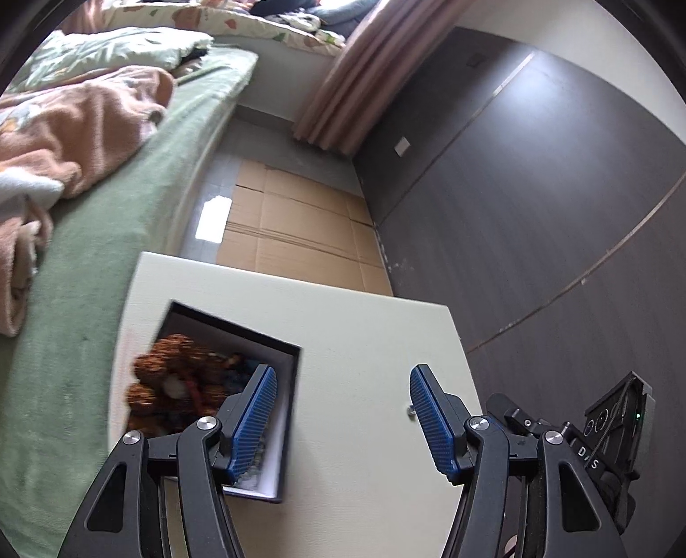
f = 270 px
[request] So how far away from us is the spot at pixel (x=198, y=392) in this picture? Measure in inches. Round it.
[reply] around 6in
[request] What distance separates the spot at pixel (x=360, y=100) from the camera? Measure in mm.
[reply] around 1267mm
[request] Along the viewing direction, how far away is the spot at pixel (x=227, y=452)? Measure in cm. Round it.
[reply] around 6cm
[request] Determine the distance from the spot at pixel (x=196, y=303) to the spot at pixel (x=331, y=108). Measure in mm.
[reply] around 1398mm
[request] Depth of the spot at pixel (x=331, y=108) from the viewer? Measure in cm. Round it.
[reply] around 126cm
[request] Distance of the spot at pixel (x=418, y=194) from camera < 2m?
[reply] yep
